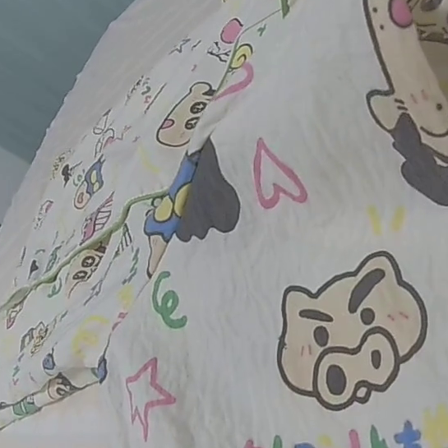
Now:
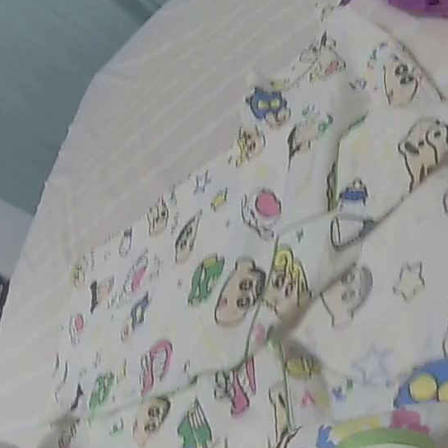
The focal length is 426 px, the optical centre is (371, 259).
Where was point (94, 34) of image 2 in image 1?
out of view
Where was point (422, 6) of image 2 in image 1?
out of view
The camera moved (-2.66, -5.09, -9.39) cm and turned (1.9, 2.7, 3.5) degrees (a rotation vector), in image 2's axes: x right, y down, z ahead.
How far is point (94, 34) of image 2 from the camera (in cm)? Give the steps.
Same point in image 1: out of view, so can't triangulate
Depth by eye ≈ 140.4 cm
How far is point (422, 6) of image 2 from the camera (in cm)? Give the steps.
Same point in image 1: out of view, so can't triangulate
Depth by eye ≈ 31.7 cm
